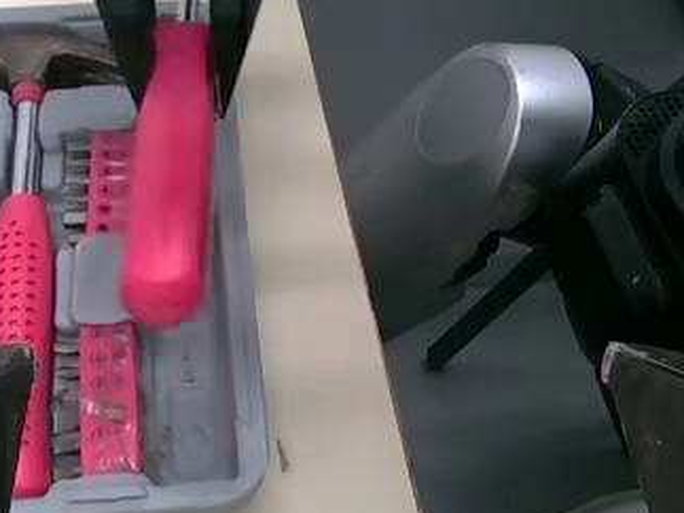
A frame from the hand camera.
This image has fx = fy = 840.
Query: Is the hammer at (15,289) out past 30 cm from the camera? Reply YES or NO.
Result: NO.
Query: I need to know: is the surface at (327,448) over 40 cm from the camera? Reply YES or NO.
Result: NO.
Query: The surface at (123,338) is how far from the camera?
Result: About 23 cm.
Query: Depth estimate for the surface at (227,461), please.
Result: About 22 cm.
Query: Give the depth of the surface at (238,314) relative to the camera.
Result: About 24 cm.
